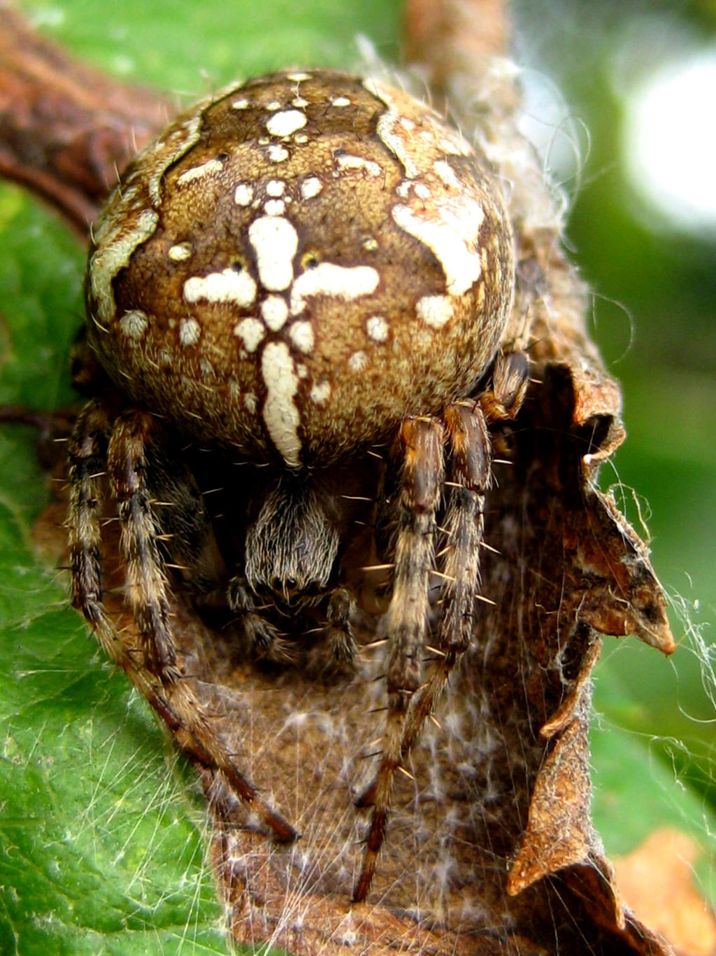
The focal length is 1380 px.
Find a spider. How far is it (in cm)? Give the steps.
Position in the image: (297, 392)
Opposite edges: (274, 833), (314, 71)
Span in pixels = sqrt((314 - 274)^2 + (833 - 71)^2) = 763 px
Actual span: about 2.1 cm
Depth = focal length * actual span / span in pixels = 1380 * 2.1 / 763 = 3.8 cm
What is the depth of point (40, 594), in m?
0.04
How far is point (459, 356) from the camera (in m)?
0.04
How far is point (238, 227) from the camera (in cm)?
3.7
